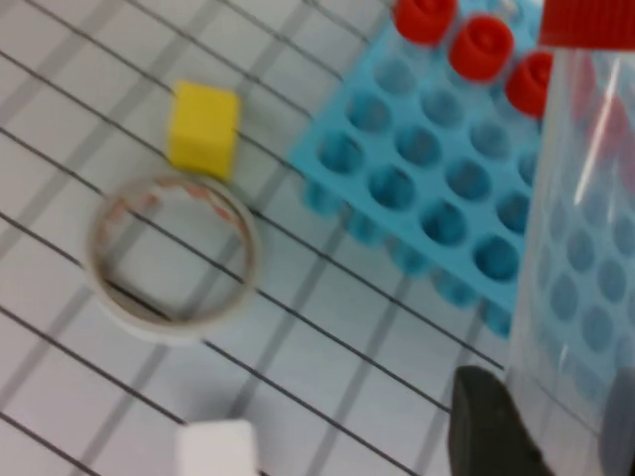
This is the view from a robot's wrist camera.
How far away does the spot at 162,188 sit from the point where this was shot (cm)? 35.8 cm
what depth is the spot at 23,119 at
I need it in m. 0.363 m
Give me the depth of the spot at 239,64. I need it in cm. 41.4 cm
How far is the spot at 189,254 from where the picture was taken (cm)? 34.9 cm
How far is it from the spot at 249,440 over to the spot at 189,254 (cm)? 11.6 cm
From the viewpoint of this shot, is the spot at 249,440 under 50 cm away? yep
